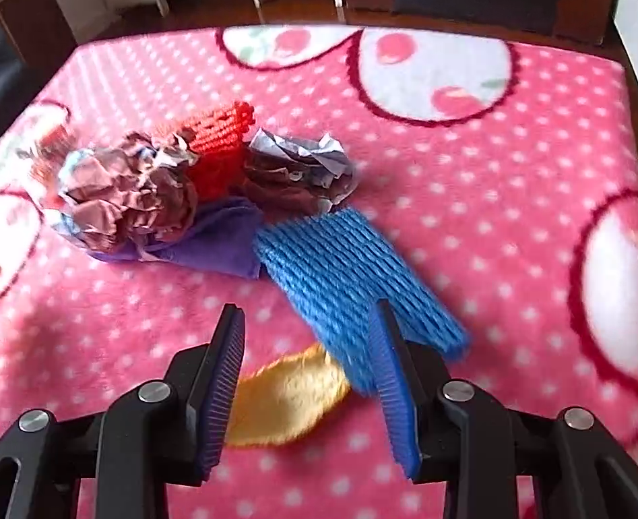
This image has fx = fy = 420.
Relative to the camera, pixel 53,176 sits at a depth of 25.4 centimeters.
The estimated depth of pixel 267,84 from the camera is 27.9 centimeters.
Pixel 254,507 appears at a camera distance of 14.1 centimeters.
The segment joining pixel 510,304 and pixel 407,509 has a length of 9.5 centimeters.
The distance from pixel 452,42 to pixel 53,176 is 30.9 centimeters.
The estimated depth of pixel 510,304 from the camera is 16.9 centimeters.
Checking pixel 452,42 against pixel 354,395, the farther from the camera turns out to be pixel 452,42.
